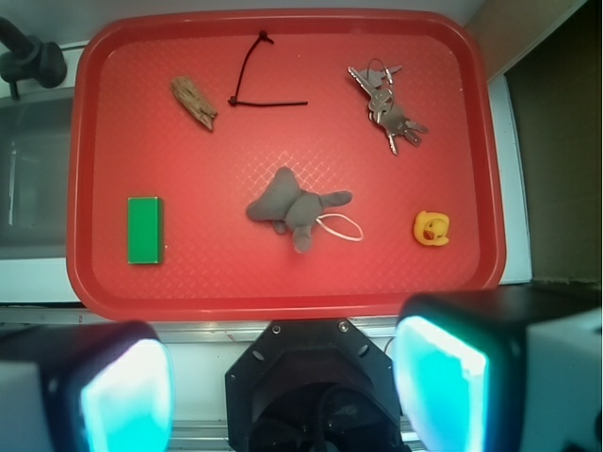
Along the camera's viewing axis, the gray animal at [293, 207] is 275 mm out.
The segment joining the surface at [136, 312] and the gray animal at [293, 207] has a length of 171 mm.
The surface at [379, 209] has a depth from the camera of 300 mm.
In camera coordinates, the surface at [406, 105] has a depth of 310 mm.
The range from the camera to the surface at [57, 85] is 307 mm.
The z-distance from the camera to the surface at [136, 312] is 277 mm.
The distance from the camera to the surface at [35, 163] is 301 mm.
